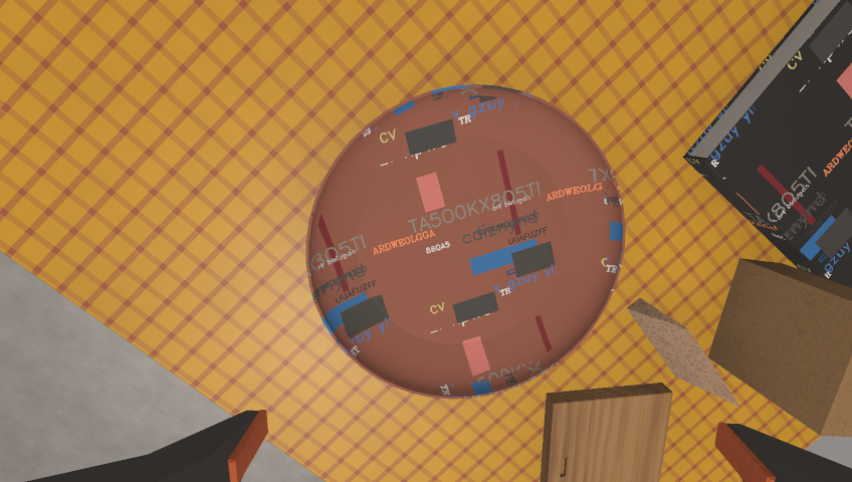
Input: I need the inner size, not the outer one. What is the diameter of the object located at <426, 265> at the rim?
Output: 19.4 cm
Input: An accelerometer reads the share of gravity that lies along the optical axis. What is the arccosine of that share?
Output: 17°
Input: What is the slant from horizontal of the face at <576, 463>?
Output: 0°
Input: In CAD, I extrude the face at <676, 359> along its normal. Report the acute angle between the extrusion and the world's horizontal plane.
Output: 13°
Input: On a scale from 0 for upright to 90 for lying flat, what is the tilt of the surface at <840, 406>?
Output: 89°
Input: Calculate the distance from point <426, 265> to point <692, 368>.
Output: 19.7 cm
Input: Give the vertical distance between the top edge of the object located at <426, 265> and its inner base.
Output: 2.1 cm
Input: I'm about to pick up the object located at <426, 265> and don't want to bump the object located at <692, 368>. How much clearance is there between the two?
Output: 3.4 cm
